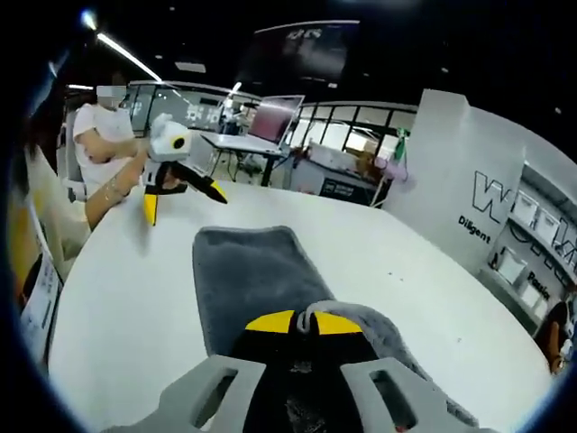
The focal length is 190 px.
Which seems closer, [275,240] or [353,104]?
[275,240]

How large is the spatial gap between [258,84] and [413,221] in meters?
2.448

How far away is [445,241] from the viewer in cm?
192.8

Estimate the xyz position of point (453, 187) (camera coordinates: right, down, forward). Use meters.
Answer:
(1.967, -0.488, 1.825)

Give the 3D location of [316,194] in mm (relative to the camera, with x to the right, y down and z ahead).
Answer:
(211, -370, 2264)

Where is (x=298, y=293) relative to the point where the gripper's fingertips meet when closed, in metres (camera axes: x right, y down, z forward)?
(-0.012, 0.032, 0.106)

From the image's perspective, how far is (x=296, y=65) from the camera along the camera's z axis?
1.825 feet

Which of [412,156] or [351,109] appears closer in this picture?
[412,156]

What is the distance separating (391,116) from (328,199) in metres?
3.621

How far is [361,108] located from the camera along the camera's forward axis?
374.6 cm

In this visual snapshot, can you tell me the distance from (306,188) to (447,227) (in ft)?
6.373

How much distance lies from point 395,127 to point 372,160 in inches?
57.90

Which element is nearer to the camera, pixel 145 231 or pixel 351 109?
pixel 145 231

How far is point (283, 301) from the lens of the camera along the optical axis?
214 millimetres

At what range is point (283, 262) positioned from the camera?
0.279 m

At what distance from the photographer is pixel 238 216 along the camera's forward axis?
407 millimetres

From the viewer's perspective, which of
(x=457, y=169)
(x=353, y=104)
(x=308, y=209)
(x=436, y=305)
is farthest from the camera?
(x=353, y=104)

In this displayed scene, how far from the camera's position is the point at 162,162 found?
0.246 meters

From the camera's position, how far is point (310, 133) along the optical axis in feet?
17.476

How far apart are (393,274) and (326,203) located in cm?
41.9

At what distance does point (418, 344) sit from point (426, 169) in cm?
259.7

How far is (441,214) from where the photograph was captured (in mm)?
1983

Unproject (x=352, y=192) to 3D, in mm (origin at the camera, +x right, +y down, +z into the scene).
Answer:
(693, -430, 2422)

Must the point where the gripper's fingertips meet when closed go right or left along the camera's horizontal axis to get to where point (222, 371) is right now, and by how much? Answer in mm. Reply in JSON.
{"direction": "left", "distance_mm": 41}

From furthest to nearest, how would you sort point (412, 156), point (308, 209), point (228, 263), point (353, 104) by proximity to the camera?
1. point (353, 104)
2. point (412, 156)
3. point (308, 209)
4. point (228, 263)

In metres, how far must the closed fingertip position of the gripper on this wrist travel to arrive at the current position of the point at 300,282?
0.128

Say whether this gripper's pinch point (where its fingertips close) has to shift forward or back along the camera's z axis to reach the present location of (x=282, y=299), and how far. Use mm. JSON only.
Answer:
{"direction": "forward", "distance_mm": 90}
